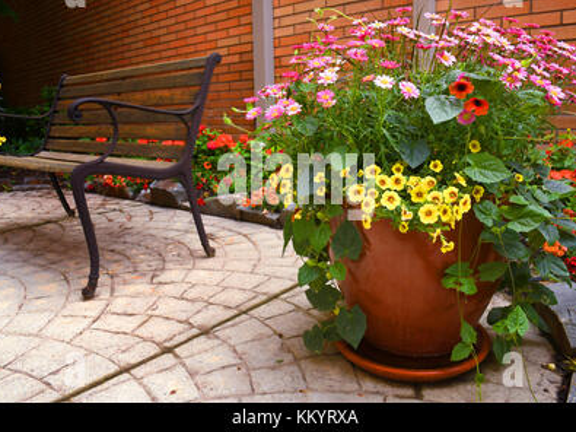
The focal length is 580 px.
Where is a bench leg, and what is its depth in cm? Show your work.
Location: (88, 234)
Edge pixels: (78, 174), (94, 295)
Apparent size = √((94 − 78)² + (295 − 174)²) = 122 px
Physical size ≈ 43.2 cm
Depth = focal length × physical size / apparent size = 580 × 43.2 / 122 = 205.4 cm
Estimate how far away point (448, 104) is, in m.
1.352
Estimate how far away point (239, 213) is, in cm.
319.9
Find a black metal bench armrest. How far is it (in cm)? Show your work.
Location: (114, 118)
Edge pixels: (69, 117), (194, 110)
Apparent size = √((194 − 69)² + (117 − 110)²) = 125 px
Physical size ≈ 43.3 cm
Depth = focal length × physical size / apparent size = 580 × 43.3 / 125 = 200.9 cm
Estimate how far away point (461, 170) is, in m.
1.422
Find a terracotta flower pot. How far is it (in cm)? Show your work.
Location: (414, 288)
Edge pixels: (344, 298), (497, 282)
Apparent size = √((497 − 344)² + (298 − 282)²) = 154 px
Physical size ≈ 39.1 cm
Depth = focal length × physical size / apparent size = 580 × 39.1 / 154 = 147.3 cm
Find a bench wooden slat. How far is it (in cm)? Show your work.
Location: (137, 70)
Edge pixels: (64, 82), (206, 60)
Apparent size = √((206 − 64)² + (82 − 60)²) = 144 px
Physical size ≈ 65.2 cm
Depth = focal length × physical size / apparent size = 580 × 65.2 / 144 = 262.6 cm
